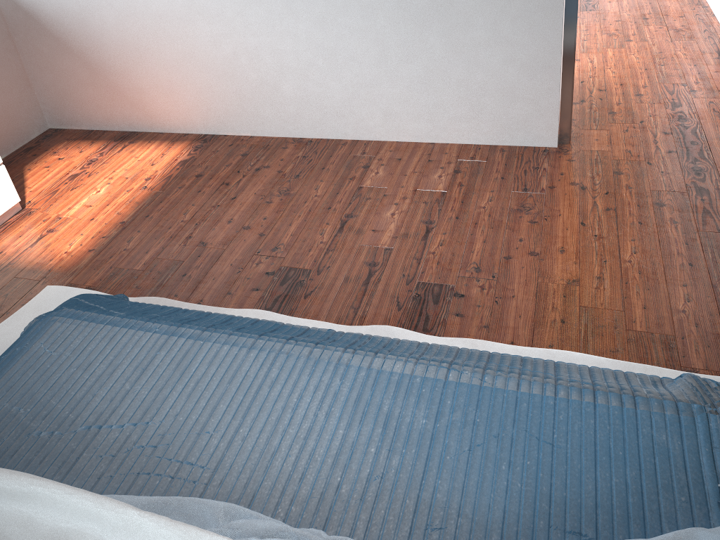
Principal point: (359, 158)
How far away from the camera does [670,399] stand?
130 cm

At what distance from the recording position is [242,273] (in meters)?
2.32

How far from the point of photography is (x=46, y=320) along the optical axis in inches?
69.3

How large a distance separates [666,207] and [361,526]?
176 cm

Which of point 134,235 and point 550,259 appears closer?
point 550,259

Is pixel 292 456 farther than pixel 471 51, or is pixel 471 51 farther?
pixel 471 51

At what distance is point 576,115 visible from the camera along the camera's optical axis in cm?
310

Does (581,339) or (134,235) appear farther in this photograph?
(134,235)

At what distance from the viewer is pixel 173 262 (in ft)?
7.97

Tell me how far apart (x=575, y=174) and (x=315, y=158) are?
1.22 m

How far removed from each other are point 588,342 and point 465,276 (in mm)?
466

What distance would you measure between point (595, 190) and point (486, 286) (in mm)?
739

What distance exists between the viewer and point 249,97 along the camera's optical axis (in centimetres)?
322

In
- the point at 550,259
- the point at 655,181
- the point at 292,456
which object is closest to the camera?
the point at 292,456

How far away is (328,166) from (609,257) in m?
1.34

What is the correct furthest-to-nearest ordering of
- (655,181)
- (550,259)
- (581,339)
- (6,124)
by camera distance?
(6,124), (655,181), (550,259), (581,339)

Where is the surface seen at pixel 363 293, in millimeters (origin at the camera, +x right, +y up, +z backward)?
(13, -470, -2138)

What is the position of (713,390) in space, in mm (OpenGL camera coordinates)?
(788, -517, -1369)

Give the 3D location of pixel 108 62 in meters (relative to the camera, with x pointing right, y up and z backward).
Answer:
(-1.39, 0.53, -3.38)

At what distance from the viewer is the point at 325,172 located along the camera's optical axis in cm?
290

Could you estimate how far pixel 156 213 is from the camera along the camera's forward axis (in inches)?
109

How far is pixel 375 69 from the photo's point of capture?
2923mm

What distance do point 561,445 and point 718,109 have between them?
2348 millimetres
